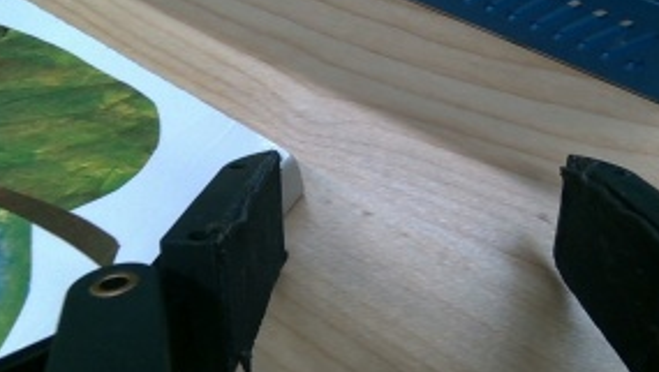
- nearest to cam (the spot at pixel (153, 315)|the book located at (3, 128)): the spot at pixel (153, 315)
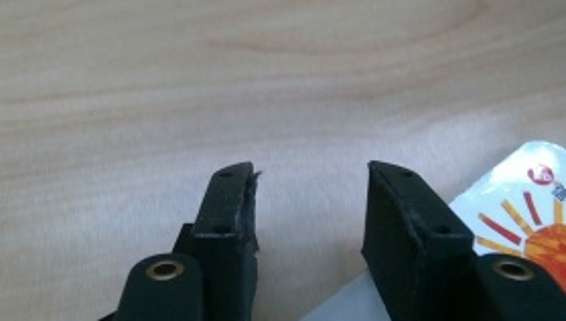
- nearest to cam (the spot at pixel (181, 167)|the spot at pixel (201, 5)): the spot at pixel (181, 167)
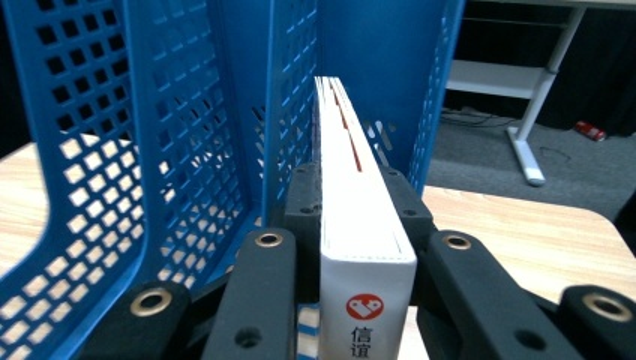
- nearest to cam (the spot at pixel (156, 60)|the white book located at (357, 218)): the white book located at (357, 218)
